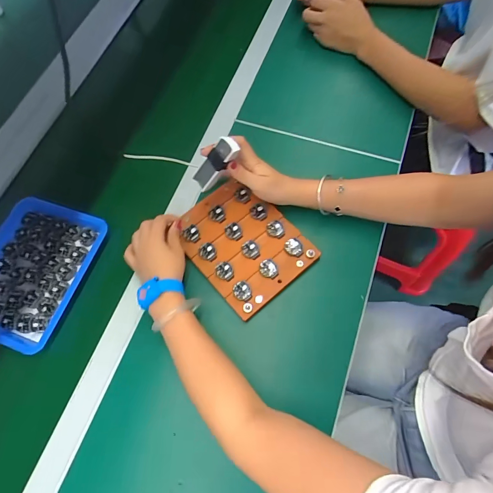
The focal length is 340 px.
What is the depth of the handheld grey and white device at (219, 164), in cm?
45.3
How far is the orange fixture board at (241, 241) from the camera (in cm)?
50.8
